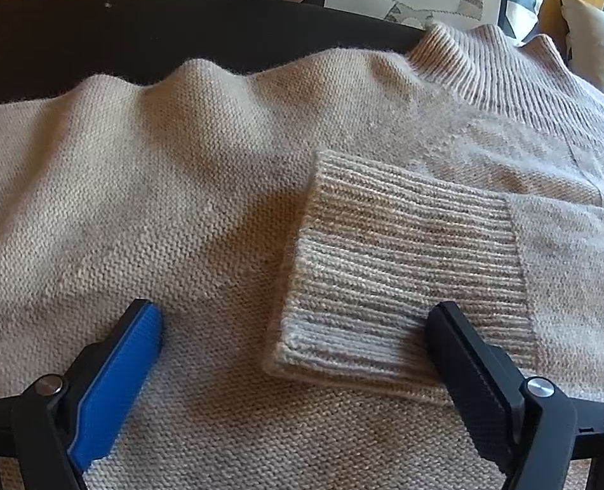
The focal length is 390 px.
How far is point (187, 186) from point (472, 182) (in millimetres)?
118

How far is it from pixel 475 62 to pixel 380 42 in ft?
0.230

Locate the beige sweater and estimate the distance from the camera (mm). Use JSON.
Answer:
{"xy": [184, 185], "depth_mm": 139}

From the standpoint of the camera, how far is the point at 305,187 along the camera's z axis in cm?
14.4

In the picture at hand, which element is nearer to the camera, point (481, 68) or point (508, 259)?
point (508, 259)

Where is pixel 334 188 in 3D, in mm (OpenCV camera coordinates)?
(11, -19, 133)

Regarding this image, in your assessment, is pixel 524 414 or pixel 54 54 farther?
pixel 54 54

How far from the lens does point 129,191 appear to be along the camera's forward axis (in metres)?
0.134

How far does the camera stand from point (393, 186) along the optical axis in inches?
5.37

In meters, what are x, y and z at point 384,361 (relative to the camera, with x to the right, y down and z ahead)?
(0.024, 0.034, 0.107)

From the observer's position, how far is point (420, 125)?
0.589 feet

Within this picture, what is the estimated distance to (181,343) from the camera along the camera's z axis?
0.358ft

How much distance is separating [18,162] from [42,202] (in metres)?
0.040

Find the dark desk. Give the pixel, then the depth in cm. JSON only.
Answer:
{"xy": [13, 39], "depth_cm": 21.2}

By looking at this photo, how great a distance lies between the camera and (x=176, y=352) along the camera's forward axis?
0.107m

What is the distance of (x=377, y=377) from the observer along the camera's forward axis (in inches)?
4.14

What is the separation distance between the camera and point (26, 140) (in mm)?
143

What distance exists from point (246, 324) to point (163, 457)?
0.154ft

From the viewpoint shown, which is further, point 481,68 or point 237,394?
point 481,68
